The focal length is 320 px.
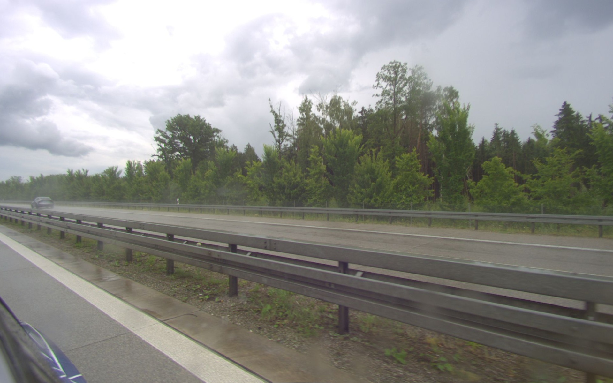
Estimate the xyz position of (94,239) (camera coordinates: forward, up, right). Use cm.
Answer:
(1154, -172, -753)

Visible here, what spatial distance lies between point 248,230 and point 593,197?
15382mm

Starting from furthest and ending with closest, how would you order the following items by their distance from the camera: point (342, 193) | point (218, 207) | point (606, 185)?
point (218, 207) → point (342, 193) → point (606, 185)

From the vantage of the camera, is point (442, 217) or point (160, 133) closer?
point (442, 217)

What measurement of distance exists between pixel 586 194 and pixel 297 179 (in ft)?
54.9

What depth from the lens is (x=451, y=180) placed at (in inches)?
684

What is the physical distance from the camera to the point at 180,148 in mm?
73984

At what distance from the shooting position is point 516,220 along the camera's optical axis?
501 inches

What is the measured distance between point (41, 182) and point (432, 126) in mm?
91023

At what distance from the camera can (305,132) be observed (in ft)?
183

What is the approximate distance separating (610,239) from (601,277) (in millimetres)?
11819

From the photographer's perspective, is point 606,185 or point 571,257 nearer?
point 571,257

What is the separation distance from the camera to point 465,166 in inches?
684

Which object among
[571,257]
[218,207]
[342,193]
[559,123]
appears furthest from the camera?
[559,123]

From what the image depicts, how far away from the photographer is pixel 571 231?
43.0ft

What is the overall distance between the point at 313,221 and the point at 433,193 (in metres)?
7.45

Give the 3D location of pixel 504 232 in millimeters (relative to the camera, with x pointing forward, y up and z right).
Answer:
(12639, -1638, 8067)

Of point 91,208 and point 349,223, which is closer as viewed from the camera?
point 349,223

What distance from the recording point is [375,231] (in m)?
13.6

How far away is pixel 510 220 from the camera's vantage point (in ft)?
42.1

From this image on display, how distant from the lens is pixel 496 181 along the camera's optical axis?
16.5m

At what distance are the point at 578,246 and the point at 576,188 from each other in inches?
268

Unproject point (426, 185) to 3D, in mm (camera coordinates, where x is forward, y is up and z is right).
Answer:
(19308, 286, 7537)
